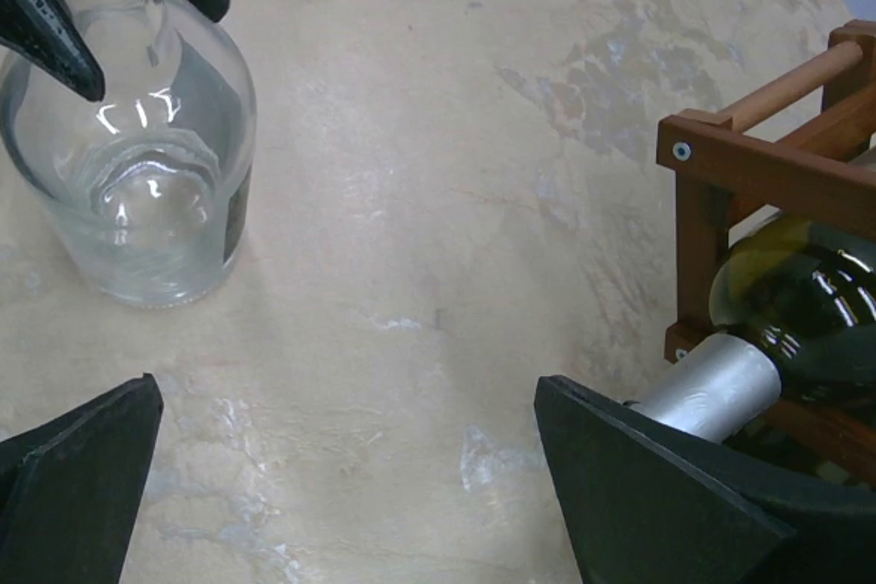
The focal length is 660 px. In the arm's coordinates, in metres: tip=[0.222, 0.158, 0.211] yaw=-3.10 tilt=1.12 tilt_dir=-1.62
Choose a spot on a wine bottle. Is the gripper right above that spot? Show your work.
Wine bottle: pixel (830, 313)
Spot straight below the gripper: (270, 448)
Error right in the picture ≈ 0.177 m
Error up in the picture ≈ 0.035 m
Picture right, in the arm's axes = (cos(yaw), sin(yaw)) = (cos(-3.10), sin(-3.10)) = (-0.999, -0.042)
Picture up, in the arm's axes = (-sin(yaw), cos(yaw)) = (0.042, -0.999)
Move = error right × picture right + error up × picture up = 0.177 × (-0.999, -0.042) + 0.035 × (0.042, -0.999) = (-0.175, -0.042) m
New position = tip + move = (0.222, 0.158) + (-0.175, -0.042) = (0.047, 0.116) m
Distance to move = √((-0.175)² + (-0.042)²) = 0.180 m
Lined up (within 0.02 m)? 0.180 ≥ 0.02, so no
